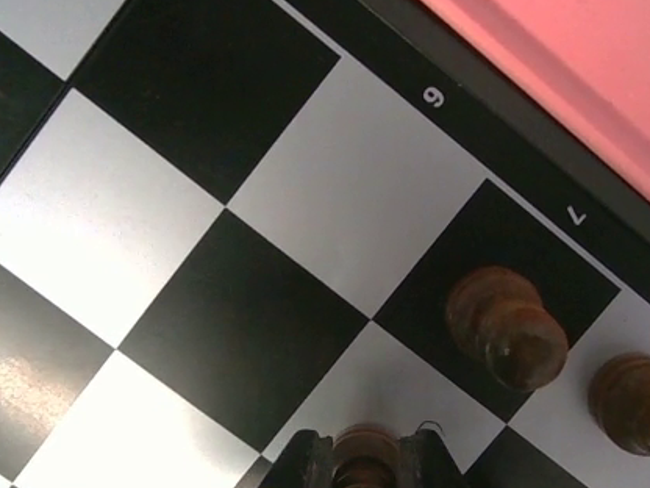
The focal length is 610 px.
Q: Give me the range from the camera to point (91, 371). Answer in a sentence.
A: In this image, the depth of point (91, 371) is roughly 109 mm.
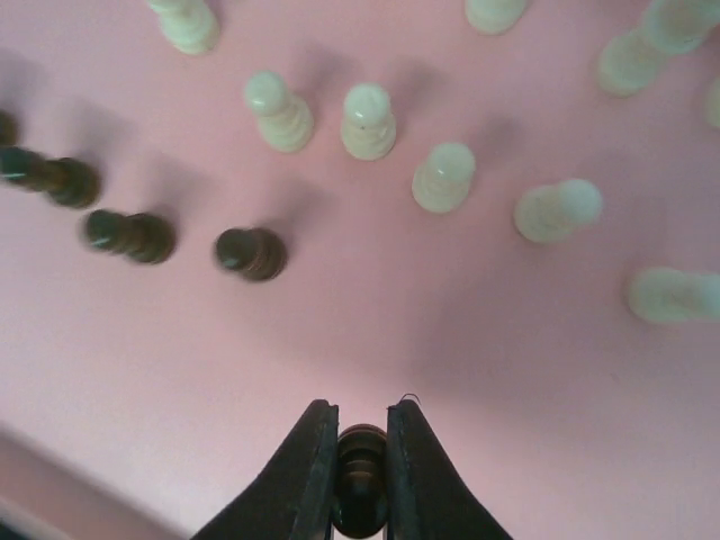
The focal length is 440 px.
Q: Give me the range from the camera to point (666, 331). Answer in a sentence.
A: In this image, the depth of point (666, 331) is roughly 126 mm.
